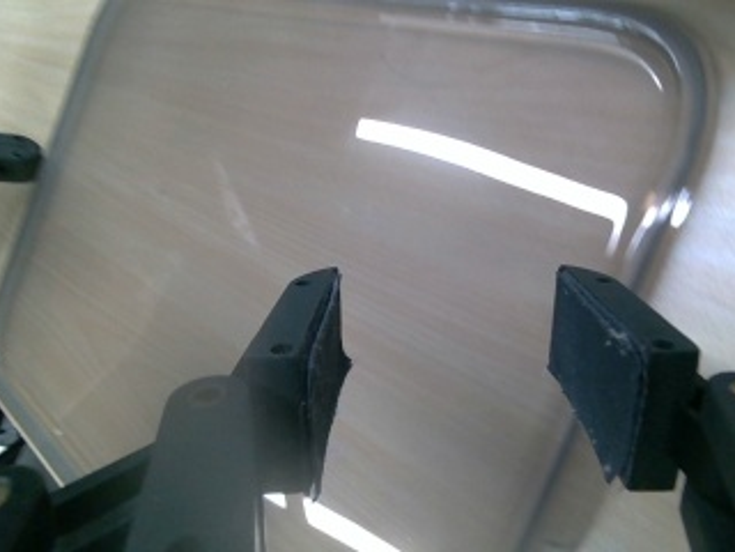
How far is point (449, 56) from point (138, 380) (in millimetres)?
189

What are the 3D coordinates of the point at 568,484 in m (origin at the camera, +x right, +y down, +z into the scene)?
(0.052, 0.054, 0.126)

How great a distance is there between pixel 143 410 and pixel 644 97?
225mm

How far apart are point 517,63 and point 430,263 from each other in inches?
2.63

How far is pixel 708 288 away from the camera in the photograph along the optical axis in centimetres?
11.4

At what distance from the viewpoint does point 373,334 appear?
0.542 ft

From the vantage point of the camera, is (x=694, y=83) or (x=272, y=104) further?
(x=272, y=104)

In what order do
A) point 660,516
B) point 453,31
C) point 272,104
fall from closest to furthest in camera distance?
1. point 660,516
2. point 453,31
3. point 272,104

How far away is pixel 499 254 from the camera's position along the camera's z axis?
5.69 inches

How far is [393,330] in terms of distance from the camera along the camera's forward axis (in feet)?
0.528

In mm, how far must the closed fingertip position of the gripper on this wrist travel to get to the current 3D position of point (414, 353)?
48

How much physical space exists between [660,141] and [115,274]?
0.790ft

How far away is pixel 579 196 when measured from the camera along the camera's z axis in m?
0.133

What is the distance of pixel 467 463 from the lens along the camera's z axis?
14.2 cm

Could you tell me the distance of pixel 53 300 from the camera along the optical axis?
0.286 meters

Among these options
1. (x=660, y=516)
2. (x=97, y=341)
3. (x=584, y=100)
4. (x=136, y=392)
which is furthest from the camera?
(x=97, y=341)

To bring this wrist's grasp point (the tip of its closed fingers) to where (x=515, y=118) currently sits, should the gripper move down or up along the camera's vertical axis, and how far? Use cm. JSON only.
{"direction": "up", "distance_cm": 5.4}

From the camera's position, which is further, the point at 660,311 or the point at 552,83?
the point at 552,83

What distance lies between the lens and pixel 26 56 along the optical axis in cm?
35.1

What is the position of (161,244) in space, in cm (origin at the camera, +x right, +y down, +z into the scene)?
(-9.4, -1.4, 23.6)

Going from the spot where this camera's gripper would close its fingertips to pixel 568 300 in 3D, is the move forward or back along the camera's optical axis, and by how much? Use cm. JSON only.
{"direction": "back", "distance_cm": 2.0}

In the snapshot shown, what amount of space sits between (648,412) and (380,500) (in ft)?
0.350

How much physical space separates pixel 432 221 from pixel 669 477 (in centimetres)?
10.2

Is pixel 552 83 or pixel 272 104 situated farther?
pixel 272 104

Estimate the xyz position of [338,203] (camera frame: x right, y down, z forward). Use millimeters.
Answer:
(-10, -26, 180)

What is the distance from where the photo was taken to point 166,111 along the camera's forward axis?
249mm

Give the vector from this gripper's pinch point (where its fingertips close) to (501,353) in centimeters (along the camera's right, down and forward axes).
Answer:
(2.1, 1.6, 2.9)
